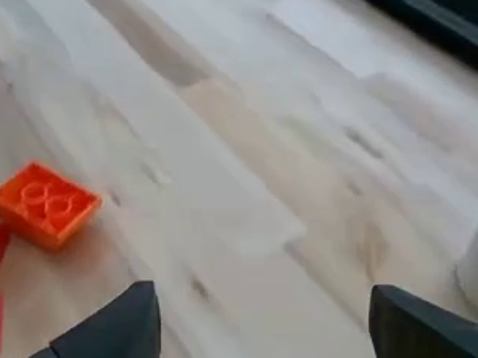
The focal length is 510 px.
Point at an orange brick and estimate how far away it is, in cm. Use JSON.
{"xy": [44, 205], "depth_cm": 26.1}
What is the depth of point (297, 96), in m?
0.368
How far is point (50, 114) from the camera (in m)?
0.335
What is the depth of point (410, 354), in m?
0.088
